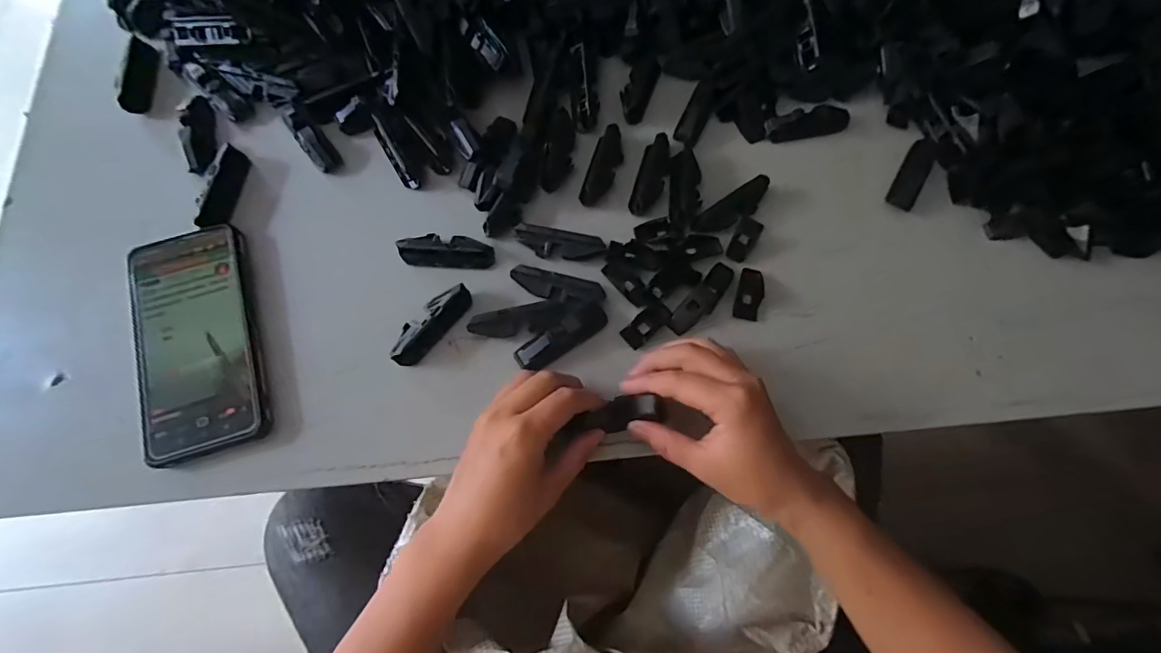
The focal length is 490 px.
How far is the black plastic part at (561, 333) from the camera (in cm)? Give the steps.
Endpoints: (518, 365), (603, 309)
Real span: about 7.5 cm
Apparent span = sqrt((603 - 518)^2 + (365 - 309)^2) = 102 px
Depth = focal length * real span / apparent span = 490 * 7.5 / 102 = 36.0 cm
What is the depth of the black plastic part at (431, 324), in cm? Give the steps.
Endpoints: (465, 285), (394, 361)
Real span: about 7.7 cm
Apparent span = sqrt((465 - 394)^2 + (361 - 285)^2) = 104 px
Depth = focal length * real span / apparent span = 490 * 7.7 / 104 = 36.3 cm
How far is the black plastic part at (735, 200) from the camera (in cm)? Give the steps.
Endpoints: (692, 230), (769, 179)
Real span: about 7.5 cm
Apparent span = sqrt((769 - 692)^2 + (230 - 179)^2) = 92 px
Depth = focal length * real span / apparent span = 490 * 7.5 / 92 = 39.9 cm
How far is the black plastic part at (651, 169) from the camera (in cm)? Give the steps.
Endpoints: (664, 132), (639, 216)
Real span: about 7.2 cm
Apparent span = sqrt((664 - 639)^2 + (216 - 132)^2) = 88 px
Depth = focal length * real span / apparent span = 490 * 7.2 / 88 = 40.1 cm
